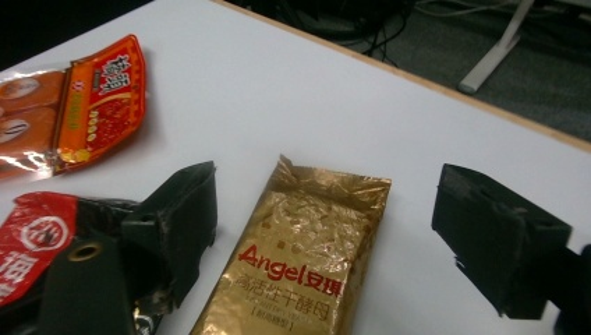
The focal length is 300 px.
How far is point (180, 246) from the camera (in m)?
0.072
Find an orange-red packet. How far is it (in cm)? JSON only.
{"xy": [73, 108], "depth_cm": 30.9}
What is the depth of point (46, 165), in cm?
26.8
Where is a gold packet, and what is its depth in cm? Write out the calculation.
Location: (287, 288)
Endpoints: (238, 242), (363, 277)
Apparent span = √((363 − 238)² + (277 − 242)²) = 130 px
True span ≈ 8.3 cm
Depth = focal length × true span / apparent span = 300 × 8.3 / 130 = 19.2 cm
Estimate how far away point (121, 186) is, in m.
0.262
